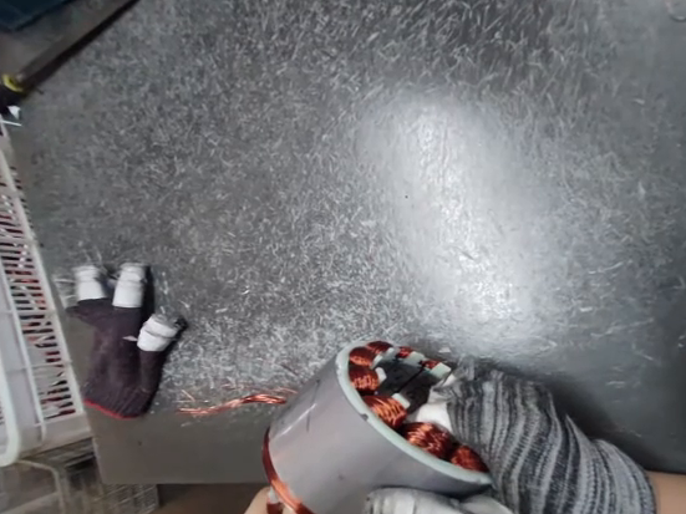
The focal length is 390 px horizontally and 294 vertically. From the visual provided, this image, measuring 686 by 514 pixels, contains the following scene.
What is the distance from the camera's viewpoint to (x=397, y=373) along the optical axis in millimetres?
227

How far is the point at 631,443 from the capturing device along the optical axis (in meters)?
0.187

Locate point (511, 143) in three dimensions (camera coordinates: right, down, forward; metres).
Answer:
(0.104, -0.089, 0.252)

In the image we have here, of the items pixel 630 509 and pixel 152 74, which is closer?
pixel 630 509

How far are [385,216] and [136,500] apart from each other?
1937 millimetres

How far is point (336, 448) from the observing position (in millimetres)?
152

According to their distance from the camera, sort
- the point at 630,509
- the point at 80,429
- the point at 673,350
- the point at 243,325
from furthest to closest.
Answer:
the point at 80,429
the point at 243,325
the point at 673,350
the point at 630,509

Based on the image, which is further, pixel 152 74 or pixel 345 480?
pixel 152 74

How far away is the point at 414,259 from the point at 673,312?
0.156 meters

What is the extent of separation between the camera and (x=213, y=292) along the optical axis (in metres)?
0.362

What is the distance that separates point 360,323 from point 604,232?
174 mm

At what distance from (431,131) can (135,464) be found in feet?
1.618

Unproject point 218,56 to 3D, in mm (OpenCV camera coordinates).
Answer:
(-97, -210, 384)

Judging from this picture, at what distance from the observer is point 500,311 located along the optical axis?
0.779 ft

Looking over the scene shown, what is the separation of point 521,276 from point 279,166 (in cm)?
21.7

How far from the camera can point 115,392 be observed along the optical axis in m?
0.379

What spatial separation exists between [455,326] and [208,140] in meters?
0.294

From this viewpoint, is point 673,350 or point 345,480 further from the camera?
point 673,350

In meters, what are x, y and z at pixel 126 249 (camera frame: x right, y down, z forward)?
(-0.212, -0.005, 0.427)

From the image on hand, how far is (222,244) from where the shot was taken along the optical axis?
14.23 inches

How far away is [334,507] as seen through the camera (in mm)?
145

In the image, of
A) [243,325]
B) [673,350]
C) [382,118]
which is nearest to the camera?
[673,350]

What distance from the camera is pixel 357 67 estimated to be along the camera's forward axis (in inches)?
12.39
